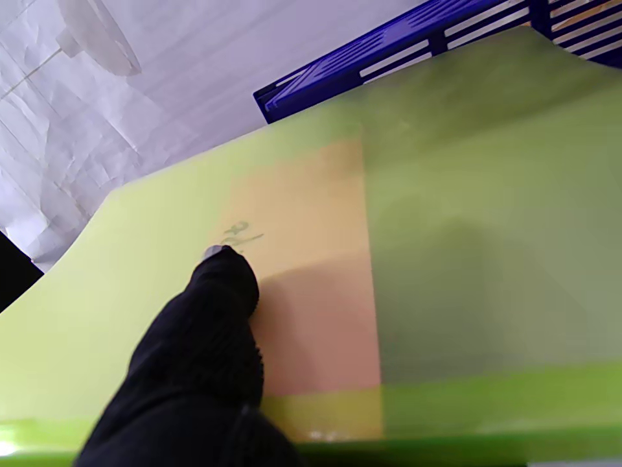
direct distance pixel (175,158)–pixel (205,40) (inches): 7
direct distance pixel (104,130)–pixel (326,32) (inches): 15
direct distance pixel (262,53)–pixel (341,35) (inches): 4
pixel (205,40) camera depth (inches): 19
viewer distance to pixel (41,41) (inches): 19
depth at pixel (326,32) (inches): 19
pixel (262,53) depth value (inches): 20
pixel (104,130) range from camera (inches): 22
